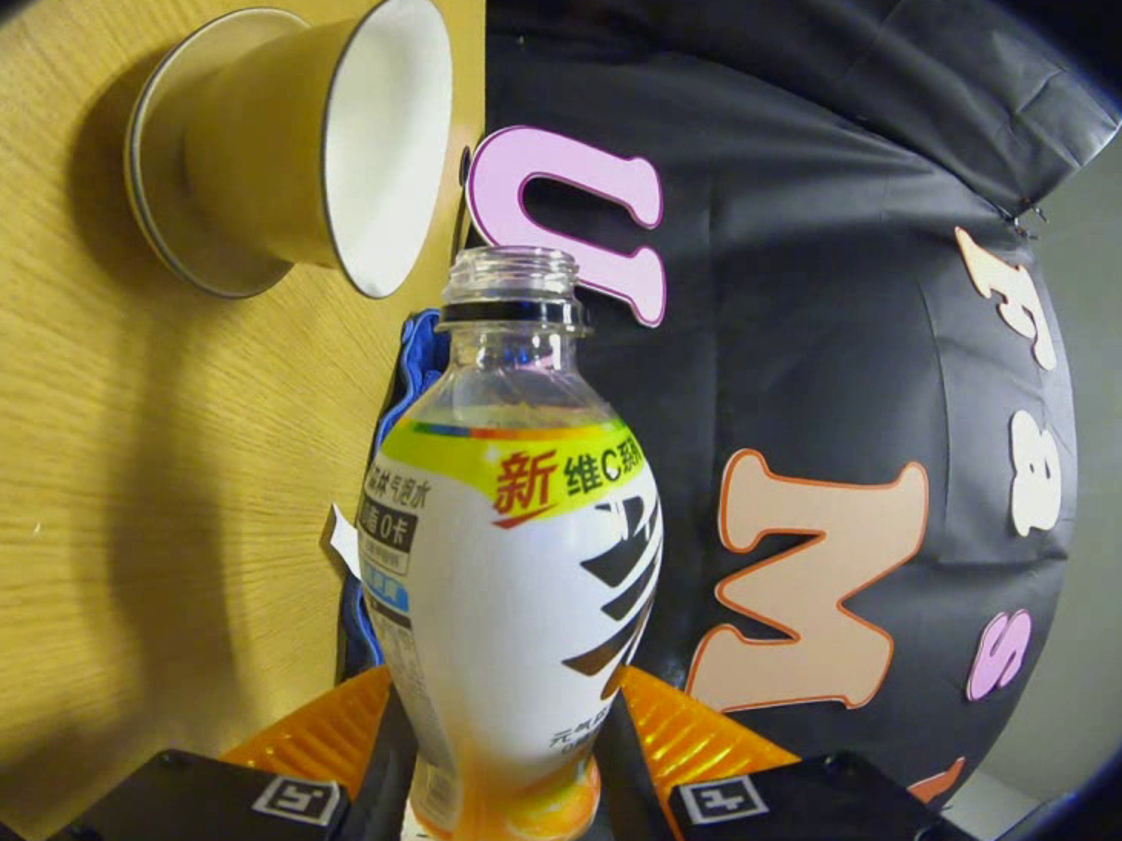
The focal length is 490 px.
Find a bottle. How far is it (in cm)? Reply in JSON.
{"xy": [508, 513], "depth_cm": 7.5}
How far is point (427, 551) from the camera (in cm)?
7.6
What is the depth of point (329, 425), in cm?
28.9
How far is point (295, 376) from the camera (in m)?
0.233
